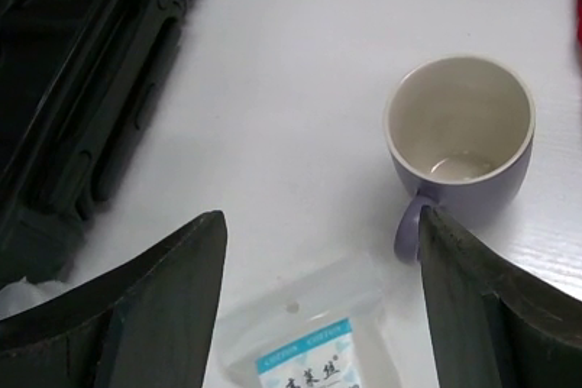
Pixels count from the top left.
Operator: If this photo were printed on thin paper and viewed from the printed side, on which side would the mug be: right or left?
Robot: right
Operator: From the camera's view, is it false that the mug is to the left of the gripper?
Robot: yes
